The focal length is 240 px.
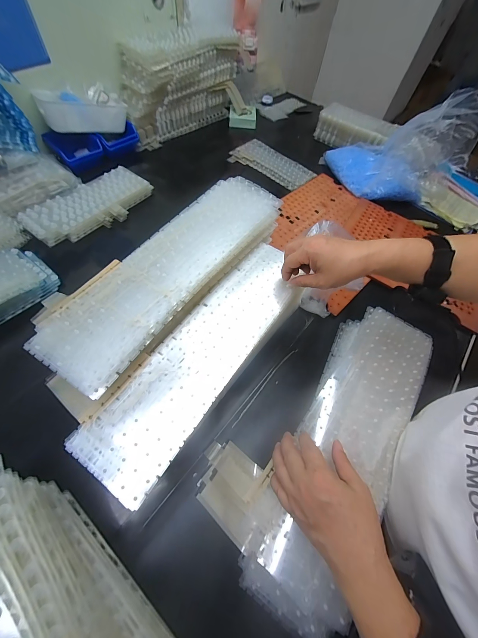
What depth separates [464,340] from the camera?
22.23 inches

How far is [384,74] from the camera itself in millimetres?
1448

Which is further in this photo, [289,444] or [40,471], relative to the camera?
[40,471]

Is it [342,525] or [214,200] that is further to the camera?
[214,200]

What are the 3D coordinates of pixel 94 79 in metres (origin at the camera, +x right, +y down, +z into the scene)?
(-0.394, -0.653, 0.665)

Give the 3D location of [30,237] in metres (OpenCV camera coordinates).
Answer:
(-0.489, -0.190, 0.571)

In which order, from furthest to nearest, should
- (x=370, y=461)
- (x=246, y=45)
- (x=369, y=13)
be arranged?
(x=369, y=13), (x=246, y=45), (x=370, y=461)

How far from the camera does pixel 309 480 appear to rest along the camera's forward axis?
0.265m

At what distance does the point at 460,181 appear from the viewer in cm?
80.4

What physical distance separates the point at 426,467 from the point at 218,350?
0.890 ft

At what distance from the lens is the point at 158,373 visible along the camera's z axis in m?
0.330

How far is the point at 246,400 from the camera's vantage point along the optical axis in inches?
17.83

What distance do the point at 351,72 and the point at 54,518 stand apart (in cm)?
218.1

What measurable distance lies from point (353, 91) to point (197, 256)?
1914 millimetres

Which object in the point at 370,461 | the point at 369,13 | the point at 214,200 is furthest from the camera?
the point at 369,13

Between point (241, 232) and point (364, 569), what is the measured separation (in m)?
0.427

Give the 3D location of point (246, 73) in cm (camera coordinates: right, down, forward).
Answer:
(2.9, -93.5, 93.0)

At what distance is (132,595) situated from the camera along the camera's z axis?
1.017ft

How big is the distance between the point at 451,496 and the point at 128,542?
40.2 cm

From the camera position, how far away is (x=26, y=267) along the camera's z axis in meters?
0.496

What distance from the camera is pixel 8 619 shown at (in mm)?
201

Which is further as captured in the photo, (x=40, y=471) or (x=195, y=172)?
(x=195, y=172)

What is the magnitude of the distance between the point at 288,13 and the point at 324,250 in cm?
130.3
